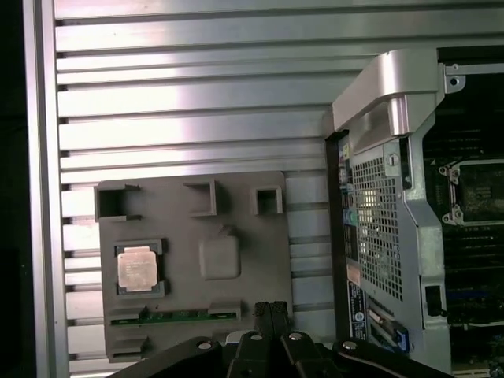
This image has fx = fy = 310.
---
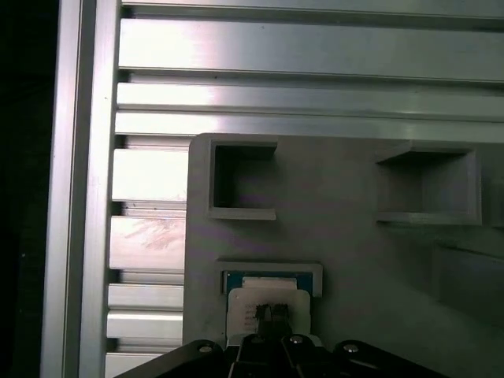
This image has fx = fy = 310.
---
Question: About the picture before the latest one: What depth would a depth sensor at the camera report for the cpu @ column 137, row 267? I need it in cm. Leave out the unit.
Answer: 34.5

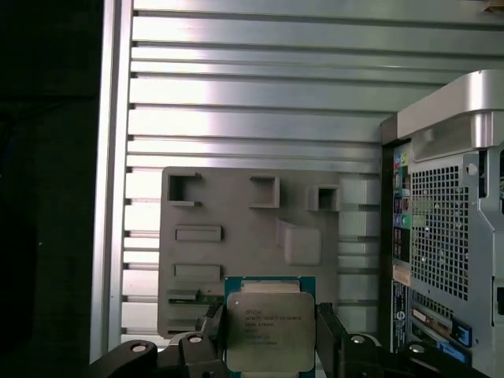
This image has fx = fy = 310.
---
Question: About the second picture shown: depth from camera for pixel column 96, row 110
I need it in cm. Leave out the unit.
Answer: 18.5

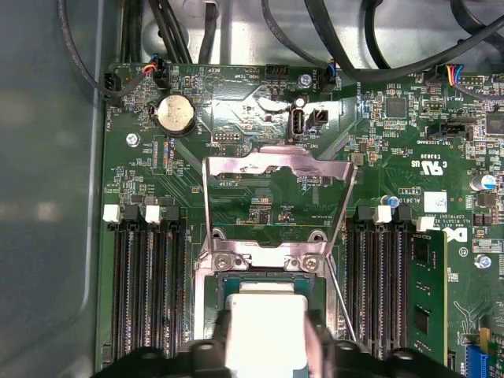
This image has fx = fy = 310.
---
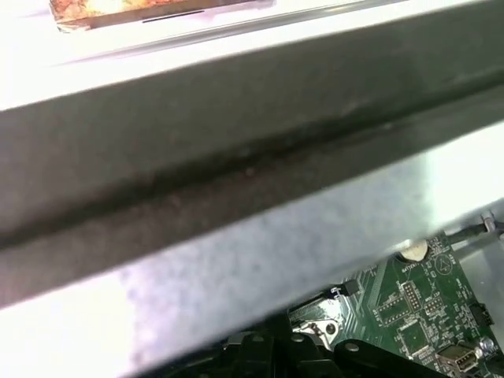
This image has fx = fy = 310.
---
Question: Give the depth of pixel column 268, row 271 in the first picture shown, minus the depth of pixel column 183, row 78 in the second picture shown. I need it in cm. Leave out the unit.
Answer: 17.5

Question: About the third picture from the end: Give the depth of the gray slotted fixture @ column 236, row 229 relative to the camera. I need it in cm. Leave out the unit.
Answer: 38.1

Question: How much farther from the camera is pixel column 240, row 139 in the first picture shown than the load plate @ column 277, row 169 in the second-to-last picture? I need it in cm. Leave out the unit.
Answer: 20.3

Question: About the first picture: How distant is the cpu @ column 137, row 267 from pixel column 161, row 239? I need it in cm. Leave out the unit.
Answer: 4.0

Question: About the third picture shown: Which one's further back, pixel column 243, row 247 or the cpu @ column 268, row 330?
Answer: pixel column 243, row 247

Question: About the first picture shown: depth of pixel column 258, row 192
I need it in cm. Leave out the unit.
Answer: 33.5

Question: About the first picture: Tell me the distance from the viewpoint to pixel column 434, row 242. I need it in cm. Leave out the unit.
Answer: 20.2

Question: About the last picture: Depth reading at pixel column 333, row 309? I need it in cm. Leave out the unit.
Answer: 17.3

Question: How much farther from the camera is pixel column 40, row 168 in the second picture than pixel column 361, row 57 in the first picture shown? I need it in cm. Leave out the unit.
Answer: 63.1

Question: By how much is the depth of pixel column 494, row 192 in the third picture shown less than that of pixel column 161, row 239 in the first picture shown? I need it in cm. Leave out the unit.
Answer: 12.4

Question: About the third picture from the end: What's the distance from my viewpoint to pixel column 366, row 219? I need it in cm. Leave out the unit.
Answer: 39.1

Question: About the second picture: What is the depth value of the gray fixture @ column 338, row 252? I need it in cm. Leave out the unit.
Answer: 17.8

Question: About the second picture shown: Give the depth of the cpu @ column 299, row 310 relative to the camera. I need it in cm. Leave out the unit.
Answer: 16.1

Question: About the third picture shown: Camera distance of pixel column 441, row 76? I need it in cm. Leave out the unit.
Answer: 39.6

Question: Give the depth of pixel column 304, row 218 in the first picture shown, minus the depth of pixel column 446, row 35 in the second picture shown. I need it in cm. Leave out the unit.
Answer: 18.3

